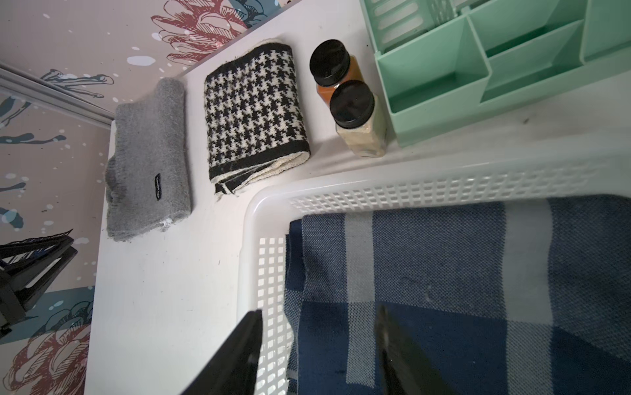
<question>find the forward offset of the basket at pixel (409, 178) from the fingertips along the approach axis</question>
<answer>About 110 millimeters, forward only.</answer>
<question>Under 120 millimeters from my fingertips to the scarf at pixel (444, 274)? Return a boolean.</question>
<answer>false</answer>
<question>In the wrist-mounted camera's picture, how far above or below the tool's aim does the mint organiser at pixel (479, 68) appear?</question>
<answer>You need 95 millimeters up.</answer>
<question>What planar nudge makes the fingers point straight at the basket at pixel (409, 178)?</question>
<answer>You'd go 77 millimeters to the right and 17 millimeters up.</answer>
<question>How far should the end effector advance along its axis to be level with the mint organiser at pixel (479, 68)?</question>
<answer>Around 165 millimeters to go.</answer>
<question>Find the left/right offset of the mint organiser at pixel (479, 68) relative to the tips of the gripper.</question>
<answer>146 millimeters to the right.</answer>
